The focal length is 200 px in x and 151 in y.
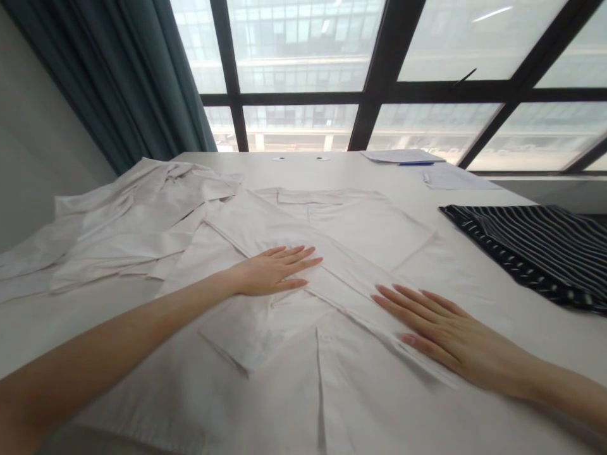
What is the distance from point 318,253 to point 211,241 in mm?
206

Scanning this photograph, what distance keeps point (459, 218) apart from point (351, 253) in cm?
31.1

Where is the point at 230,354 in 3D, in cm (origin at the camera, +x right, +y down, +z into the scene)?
(-8.6, 19.7, 22.2)

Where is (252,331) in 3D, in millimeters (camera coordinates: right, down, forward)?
(-67, 178, 248)

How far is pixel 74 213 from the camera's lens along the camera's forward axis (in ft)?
1.226

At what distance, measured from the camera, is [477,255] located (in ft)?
1.358

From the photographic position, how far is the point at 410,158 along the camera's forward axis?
3.011 feet

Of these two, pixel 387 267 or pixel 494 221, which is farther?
pixel 494 221

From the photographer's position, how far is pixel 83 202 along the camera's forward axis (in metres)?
0.404

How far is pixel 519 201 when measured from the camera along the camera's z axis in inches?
23.00

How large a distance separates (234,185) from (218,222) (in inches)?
9.50

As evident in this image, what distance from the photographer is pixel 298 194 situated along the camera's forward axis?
23.04 inches

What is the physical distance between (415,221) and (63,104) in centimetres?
160.3

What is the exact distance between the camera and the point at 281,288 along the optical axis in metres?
0.299

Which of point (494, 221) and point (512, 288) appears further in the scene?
point (494, 221)

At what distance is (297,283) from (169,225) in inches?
11.55

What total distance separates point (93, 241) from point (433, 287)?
58.1 centimetres

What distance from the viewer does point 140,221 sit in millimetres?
368

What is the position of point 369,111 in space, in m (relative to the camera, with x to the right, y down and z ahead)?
(0.382, -0.919, 1.231)

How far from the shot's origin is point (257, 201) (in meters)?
0.531
